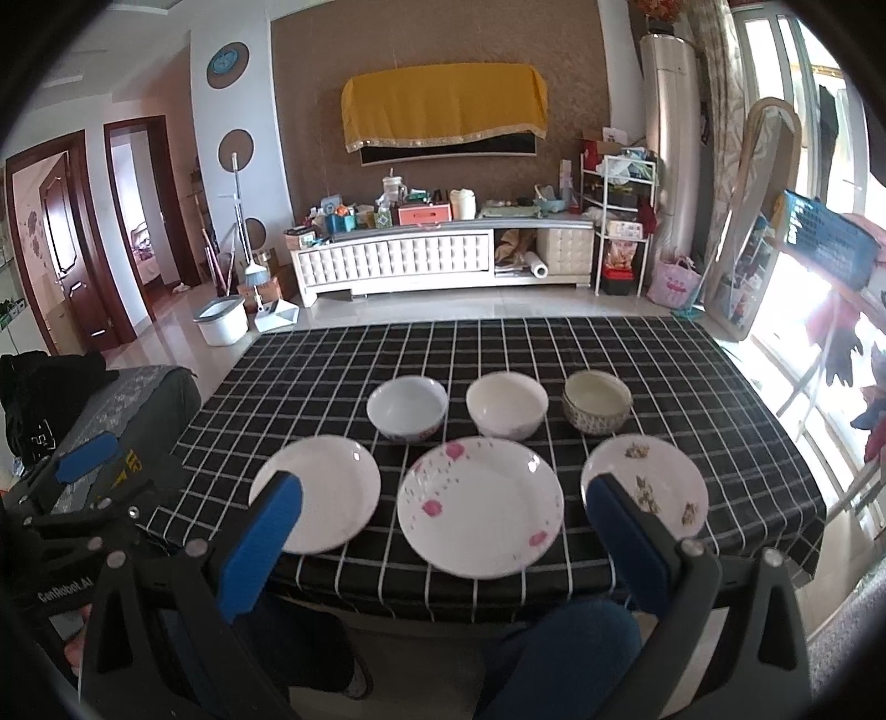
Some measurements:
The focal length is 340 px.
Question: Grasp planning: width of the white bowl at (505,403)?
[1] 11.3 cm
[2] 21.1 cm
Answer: [1]

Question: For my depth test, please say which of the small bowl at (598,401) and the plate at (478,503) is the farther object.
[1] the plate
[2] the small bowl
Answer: [2]

